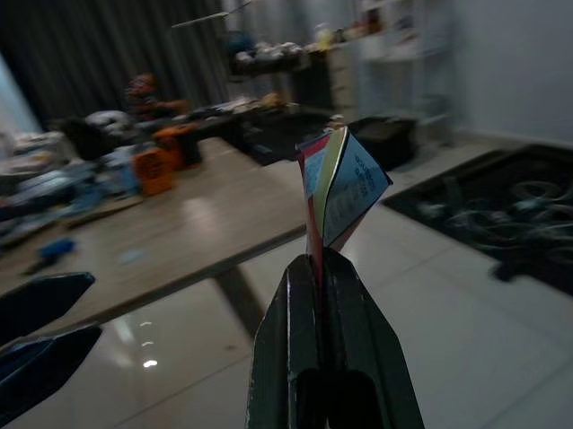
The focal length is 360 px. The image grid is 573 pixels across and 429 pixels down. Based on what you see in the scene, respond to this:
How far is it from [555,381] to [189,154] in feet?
3.290

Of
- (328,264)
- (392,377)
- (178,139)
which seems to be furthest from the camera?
(178,139)

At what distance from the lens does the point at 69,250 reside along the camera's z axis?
0.526 metres

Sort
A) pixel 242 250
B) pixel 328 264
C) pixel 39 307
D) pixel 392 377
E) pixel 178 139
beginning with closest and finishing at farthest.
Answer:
pixel 392 377
pixel 328 264
pixel 39 307
pixel 242 250
pixel 178 139

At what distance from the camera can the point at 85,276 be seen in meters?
0.253

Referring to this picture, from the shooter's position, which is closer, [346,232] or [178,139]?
[346,232]

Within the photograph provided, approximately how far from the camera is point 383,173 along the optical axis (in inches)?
4.46

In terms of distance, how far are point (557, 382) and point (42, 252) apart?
1.096 m

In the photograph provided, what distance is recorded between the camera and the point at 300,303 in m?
0.079

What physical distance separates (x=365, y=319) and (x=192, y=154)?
0.789 metres

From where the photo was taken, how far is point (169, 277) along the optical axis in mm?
401

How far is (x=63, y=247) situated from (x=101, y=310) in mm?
207

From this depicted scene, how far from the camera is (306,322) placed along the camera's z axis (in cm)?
7.4

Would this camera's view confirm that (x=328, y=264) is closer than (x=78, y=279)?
Yes

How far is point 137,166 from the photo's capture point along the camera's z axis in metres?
0.677

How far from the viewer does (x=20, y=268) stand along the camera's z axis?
0.517m

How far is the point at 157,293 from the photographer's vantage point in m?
0.389

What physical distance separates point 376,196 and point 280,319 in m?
0.056

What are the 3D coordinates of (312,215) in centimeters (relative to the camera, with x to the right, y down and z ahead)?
(0.7, 0.0, 10.3)

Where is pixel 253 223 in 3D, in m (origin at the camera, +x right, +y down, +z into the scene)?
(-0.041, 0.012, 0.462)

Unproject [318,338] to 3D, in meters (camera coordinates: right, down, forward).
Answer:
(0.006, 0.024, 0.072)

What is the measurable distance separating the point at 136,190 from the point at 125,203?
0.238ft
